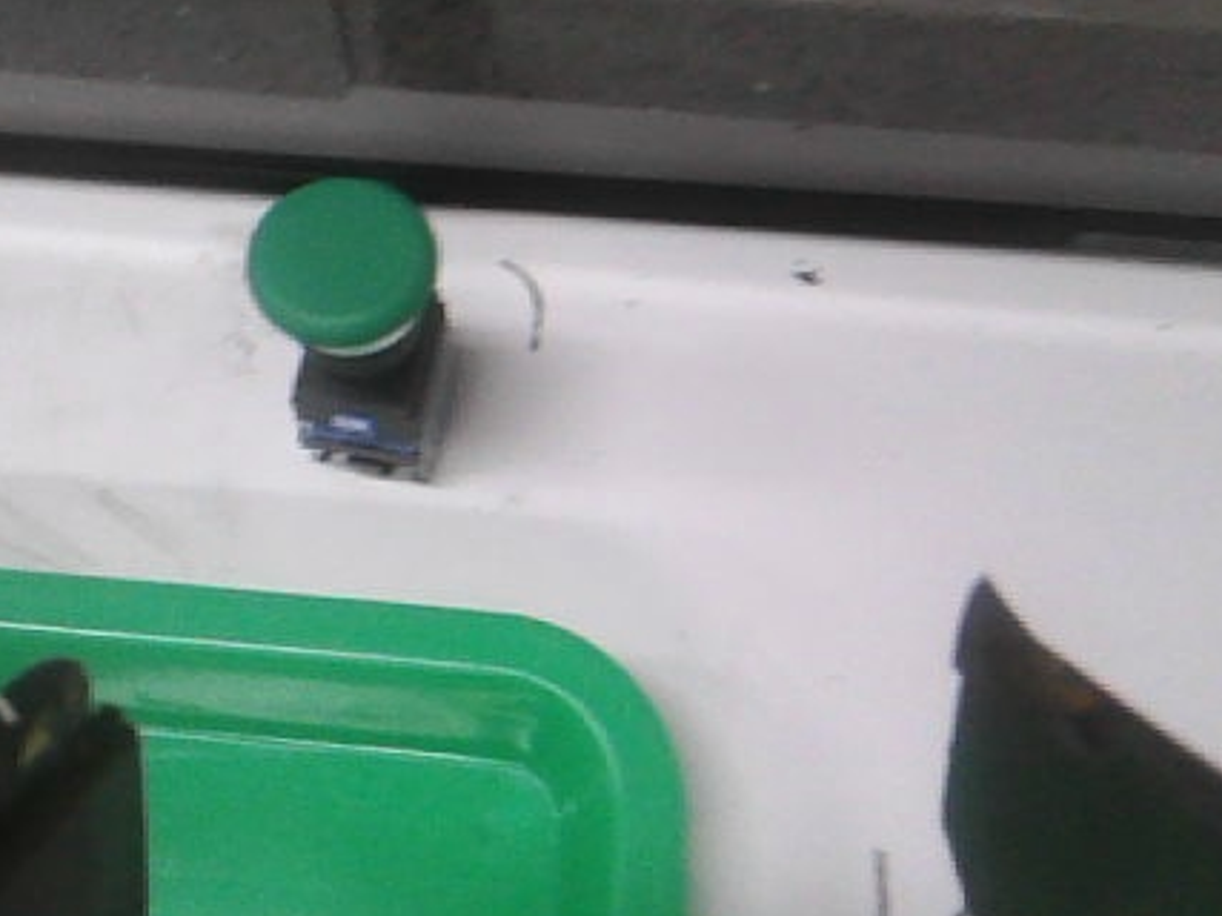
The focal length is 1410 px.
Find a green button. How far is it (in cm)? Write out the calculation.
Position in the image: (339, 256)
Edge pixels: (247, 264), (436, 264)
Apparent size = 436 − 247 = 189 px
True size ≈ 3.7 cm
Distance = focal length × true size ÷ apparent size = 1410 × 3.7 ÷ 189 = 27.6 cm
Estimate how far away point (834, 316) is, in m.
0.353
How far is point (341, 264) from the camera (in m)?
0.274
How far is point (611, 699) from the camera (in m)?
0.277
